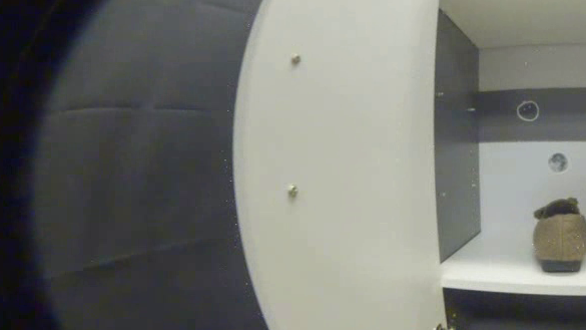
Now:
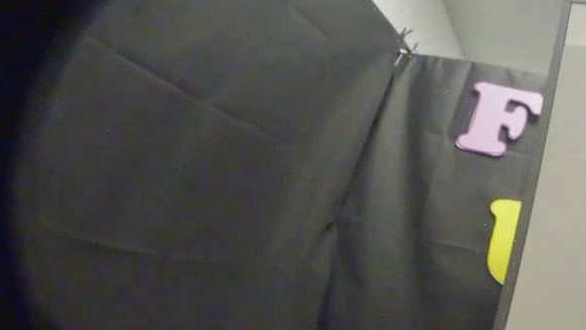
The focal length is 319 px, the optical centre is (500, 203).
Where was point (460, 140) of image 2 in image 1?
hidden
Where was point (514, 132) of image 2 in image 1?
hidden
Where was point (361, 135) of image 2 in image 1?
hidden
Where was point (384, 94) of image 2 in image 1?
hidden
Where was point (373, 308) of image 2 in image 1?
hidden
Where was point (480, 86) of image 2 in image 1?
hidden
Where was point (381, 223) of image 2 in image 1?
hidden
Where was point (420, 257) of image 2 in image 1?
hidden
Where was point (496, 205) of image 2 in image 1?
hidden
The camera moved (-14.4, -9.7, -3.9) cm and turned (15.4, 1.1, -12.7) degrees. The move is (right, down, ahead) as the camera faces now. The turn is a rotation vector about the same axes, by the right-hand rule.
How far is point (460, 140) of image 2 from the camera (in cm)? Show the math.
Same point in image 1: hidden, so can't triangulate
Depth by eye ≈ 116.7 cm
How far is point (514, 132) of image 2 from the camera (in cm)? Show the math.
Same point in image 1: hidden, so can't triangulate
Depth by eye ≈ 116.6 cm
